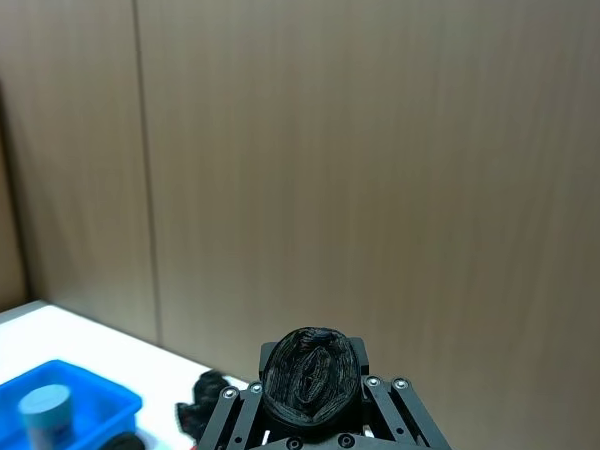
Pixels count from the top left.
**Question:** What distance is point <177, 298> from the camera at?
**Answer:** 65.6 cm

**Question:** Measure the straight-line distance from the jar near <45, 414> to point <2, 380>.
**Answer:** 26.6 cm

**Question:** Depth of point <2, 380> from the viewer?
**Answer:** 61.1 cm

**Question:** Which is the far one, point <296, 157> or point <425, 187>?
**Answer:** point <296, 157>

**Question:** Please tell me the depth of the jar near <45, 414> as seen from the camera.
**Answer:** 42.6 cm

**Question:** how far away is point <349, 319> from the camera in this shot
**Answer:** 50.3 cm

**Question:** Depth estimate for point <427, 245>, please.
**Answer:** 43.3 cm

